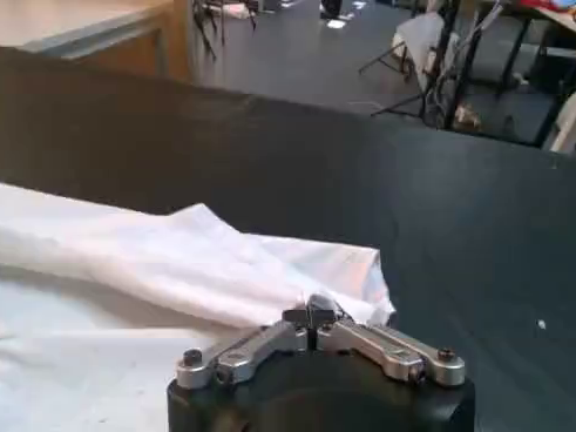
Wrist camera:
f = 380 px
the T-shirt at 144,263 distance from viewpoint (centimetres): 26.1
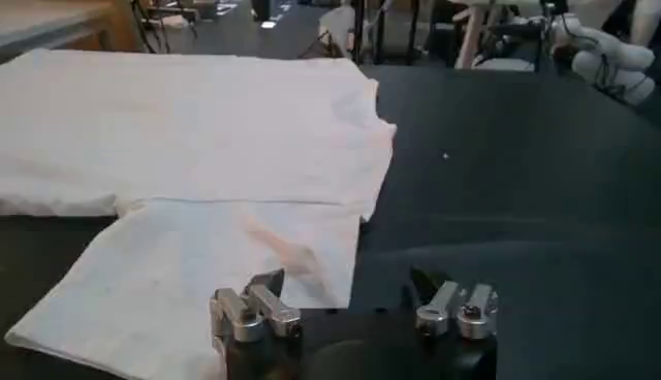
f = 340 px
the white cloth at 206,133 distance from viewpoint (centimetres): 39.0
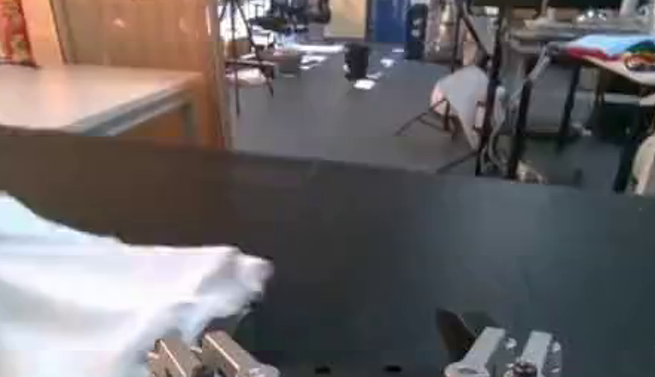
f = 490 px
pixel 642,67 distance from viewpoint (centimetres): 149.8
